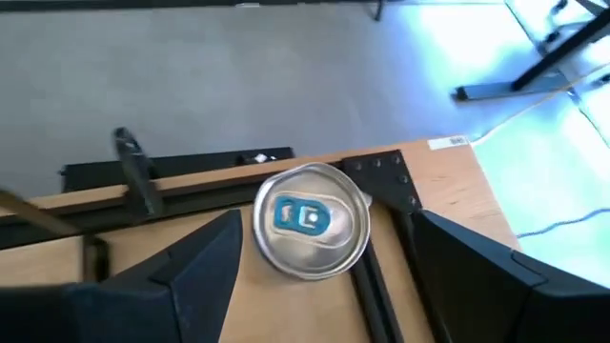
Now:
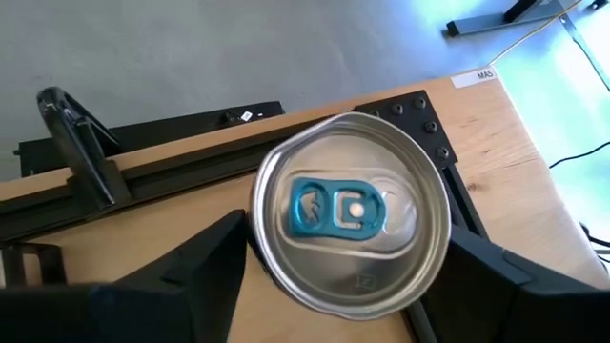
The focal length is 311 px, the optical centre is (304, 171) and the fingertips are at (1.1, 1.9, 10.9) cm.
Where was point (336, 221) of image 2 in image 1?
[300, 222]
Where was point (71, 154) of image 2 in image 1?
[130, 175]
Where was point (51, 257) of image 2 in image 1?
[103, 250]
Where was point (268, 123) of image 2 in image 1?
[276, 164]
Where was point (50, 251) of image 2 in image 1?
[103, 245]
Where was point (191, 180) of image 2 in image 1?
[210, 203]
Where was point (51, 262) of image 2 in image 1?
[103, 253]
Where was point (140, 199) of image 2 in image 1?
[171, 213]
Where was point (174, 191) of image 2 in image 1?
[196, 210]
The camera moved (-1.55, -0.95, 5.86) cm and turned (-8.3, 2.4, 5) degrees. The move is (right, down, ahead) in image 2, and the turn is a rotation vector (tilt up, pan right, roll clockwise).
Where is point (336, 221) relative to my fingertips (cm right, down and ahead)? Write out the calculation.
Match in image 1: (300, 222)
Lens distortion: small
With the camera's turn undone = (300, 222) rotated by (8.3, -2.4, -5) degrees = (290, 177)
Disparity in x = 290 − 336 = -46 px
Pixels from centre = 290 − 304 = -14 px
Depth = (focal length × move right − pixels from centre × move ahead) ÷ disparity = (311 × (-1.55) − (-14) × 5.86) ÷ (-46) = (-482.05 − (-82.04)) ÷ (-46) = -400.01 ÷ (-46) = 8.7 cm
Right of the camera = (x − centre x) × depth ÷ focal length = (336 − 304) × 8.7 ÷ 311 = 0.9 cm
Down from the camera = (y − centre y) × depth ÷ focal length = (221 − 171) × 8.7 ÷ 311 = 1.4 cm
Offset = (right, down, depth) − fingertips = (0.9, 1.4, 8.7) − (1.1, 1.9, 10.9) = (-0.2, -0.5, -2.2) cm
Would closing now pinch that exact spot? maybe
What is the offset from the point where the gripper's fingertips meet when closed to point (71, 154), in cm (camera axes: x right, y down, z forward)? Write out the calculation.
Match in image 1: (130, 175)
Lens distortion: small
With the camera's turn undone = (130, 175) rotated by (8.3, -2.4, -5) degrees = (111, 146)
Disparity in x = 111 − 71 = 40 px
Pixels from centre = 111 − 304 = -193 px
Depth = (focal length × move right − pixels from centre × move ahead) ÷ disparity = (311 × (-1.55) − (-193) × 5.86) ÷ 40 = (-482.05 − (-1130.98)) ÷ 40 = 648.93 ÷ 40 = 16.2 cm
Right of the camera ≈ -12.3 cm
Down from the camera ≈ -0.9 cm
Offset = (right, down, depth) − fingertips = (-12.3, -0.9, 16.2) − (1.1, 1.9, 10.9) = (-13.4, -2.8, 5.3) cm
Would closing now pinch that exact spot? no
